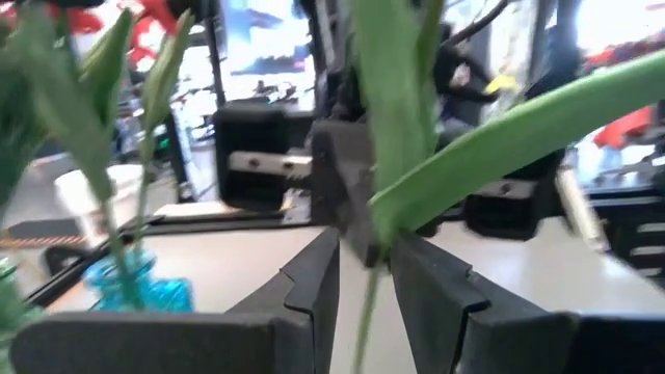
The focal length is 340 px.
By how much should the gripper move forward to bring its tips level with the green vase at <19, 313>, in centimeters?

The green vase at <19, 313>: 11.4 cm.

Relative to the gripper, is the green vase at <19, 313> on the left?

Yes.

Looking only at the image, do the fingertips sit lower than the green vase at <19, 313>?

No.

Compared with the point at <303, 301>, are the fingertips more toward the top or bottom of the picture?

The fingertips are closer to the top edge than the point at <303, 301>.

